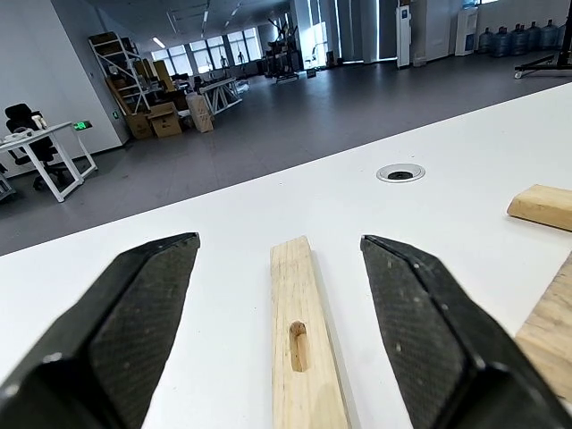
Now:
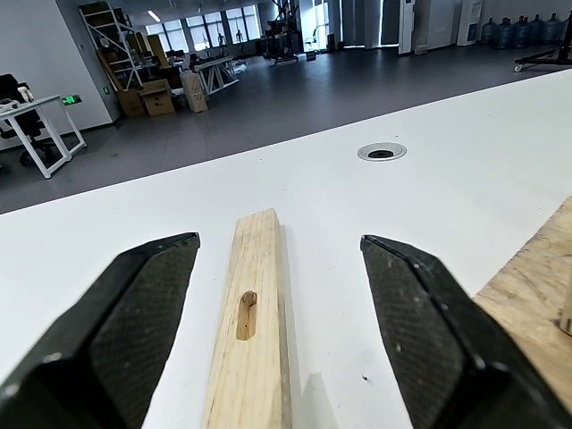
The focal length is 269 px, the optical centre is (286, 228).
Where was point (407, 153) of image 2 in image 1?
[427, 173]
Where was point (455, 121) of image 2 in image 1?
[468, 139]
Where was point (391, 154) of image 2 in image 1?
[410, 175]
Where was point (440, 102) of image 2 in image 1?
[450, 119]
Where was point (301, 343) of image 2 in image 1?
[351, 372]
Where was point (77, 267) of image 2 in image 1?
hidden
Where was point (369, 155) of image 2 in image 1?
[388, 176]
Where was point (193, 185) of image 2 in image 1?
[219, 211]
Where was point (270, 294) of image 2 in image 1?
[318, 324]
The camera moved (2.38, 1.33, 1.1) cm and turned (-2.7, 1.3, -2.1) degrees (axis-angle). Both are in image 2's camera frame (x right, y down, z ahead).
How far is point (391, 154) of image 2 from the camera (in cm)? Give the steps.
Same point in image 1: (410, 175)
Lens distortion: small
Corrected for the turn = (410, 175) rotated by (2.7, -1.3, 2.1) degrees = (406, 167)
Disparity in x = 406 - 391 = 15 px
Pixels from centre = 406 - 286 = 120 px
Depth = (focal length * move right - pixels from centre * move ahead) / disparity = (269 * 2.38 - 120 * 1.1) / 15 = (640.22 - 132) / 15 = 508.22 / 15 = 33.9 cm
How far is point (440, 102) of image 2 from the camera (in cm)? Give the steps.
Same point in image 1: (450, 119)
Lens distortion: small
Corrected for the turn = (450, 119) rotated by (2.7, -1.3, 2.1) degrees = (449, 112)
Disparity in y = 112 - 102 = 10 px
Pixels from centre = 112 - 228 = -116 px
Depth = (focal length * move down - pixels from centre * move ahead) / disparity = (269 * 1.33 - (-116) * 1.1) / 10 = (357.77 - (-127.6)) / 10 = 485.37 / 10 = 48.5 cm
